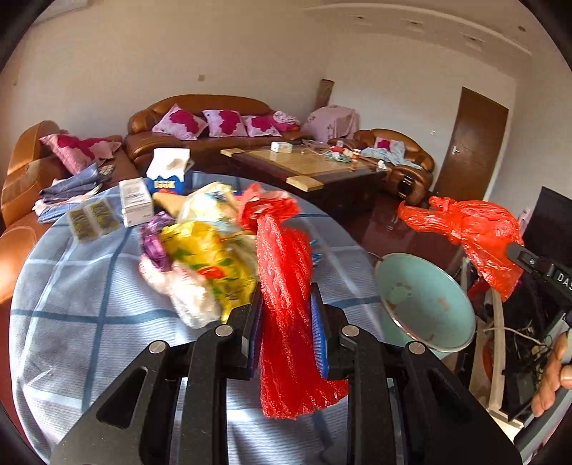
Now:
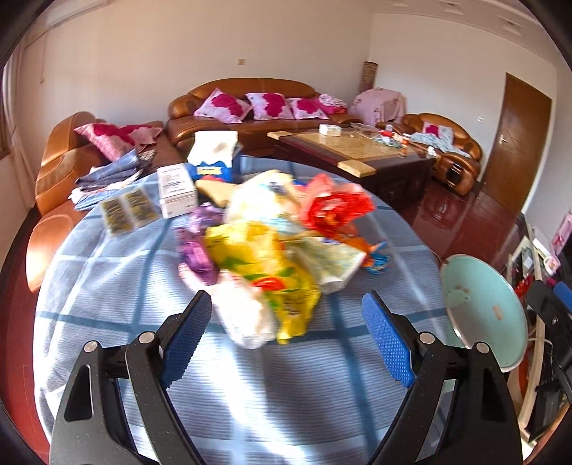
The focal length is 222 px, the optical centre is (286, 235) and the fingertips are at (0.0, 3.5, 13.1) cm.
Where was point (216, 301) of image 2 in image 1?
[169, 289]
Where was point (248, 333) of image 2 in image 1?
[194, 313]
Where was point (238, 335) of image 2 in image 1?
[188, 317]
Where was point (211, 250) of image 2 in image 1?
[165, 244]
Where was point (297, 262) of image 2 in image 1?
[235, 256]
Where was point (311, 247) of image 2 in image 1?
[247, 244]
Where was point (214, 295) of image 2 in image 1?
[167, 283]
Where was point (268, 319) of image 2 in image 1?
[211, 301]
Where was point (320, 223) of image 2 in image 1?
[253, 224]
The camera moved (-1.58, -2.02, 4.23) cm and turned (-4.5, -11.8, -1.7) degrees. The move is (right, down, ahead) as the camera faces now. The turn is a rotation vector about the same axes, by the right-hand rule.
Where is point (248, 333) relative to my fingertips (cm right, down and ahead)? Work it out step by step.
Same point in image 1: (194, 313)
Lens distortion: large, but it has little effect on this depth
Without the rotation = (194, 313) rotated by (4.5, 11.8, 1.7) degrees = (244, 288)
Shift in y = 288 - 333 = -45 px
Pixels from centre = 288 - 235 = 53 px
Depth = (focal length × move down - pixels from centre × move ahead) / shift = (222 × (-2.02) - 53 × 4.23) / (-45) = (-448.44 - 224.19) / (-45) = -672.63 / (-45) = 14.9 cm
Right of the camera ≈ -2.8 cm
Down from the camera ≈ 7.2 cm
From the fingertips = (right, down, depth) - fingertips = (-2.8, 7.2, 14.9) - (0.0, 3.5, 13.1) = (-2.8, 3.7, 1.8) cm
Between the fingers? no
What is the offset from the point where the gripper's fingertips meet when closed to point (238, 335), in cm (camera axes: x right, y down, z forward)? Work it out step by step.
Same point in image 1: (188, 317)
Lens distortion: large, but it has little effect on this depth
Without the rotation = (188, 317) rotated by (4.5, 11.8, 1.7) degrees = (238, 291)
Shift in y = 291 - 335 = -44 px
Pixels from centre = 291 - 235 = 56 px
Depth = (focal length × move down - pixels from centre × move ahead) / shift = (222 × (-2.02) - 56 × 4.23) / (-44) = (-448.44 - 236.88) / (-44) = -685.32 / (-44) = 15.6 cm
Right of the camera ≈ -3.7 cm
Down from the camera ≈ 7.7 cm
From the fingertips = (right, down, depth) - fingertips = (-3.7, 7.7, 15.6) - (0.0, 3.5, 13.1) = (-3.7, 4.2, 2.5) cm
Between the fingers? no
